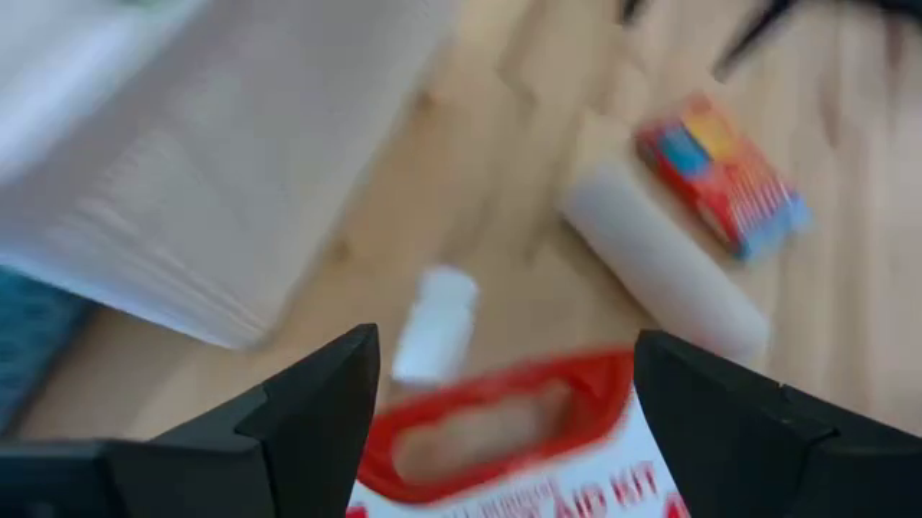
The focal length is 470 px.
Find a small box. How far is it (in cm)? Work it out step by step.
Location: (709, 163)
Edges: (666, 118), (783, 241)
Size in pixels = √((783 - 666)² + (241 - 118)²) = 170 px
Real size ≈ 13.1 cm
Depth = focal length · real size / size in pixels = 470 · 13.1 / 170 = 36.2 cm
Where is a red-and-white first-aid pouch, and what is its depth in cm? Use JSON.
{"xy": [594, 474], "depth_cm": 23.2}
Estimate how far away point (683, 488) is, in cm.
8.7
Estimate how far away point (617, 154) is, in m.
0.40
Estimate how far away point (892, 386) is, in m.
0.34
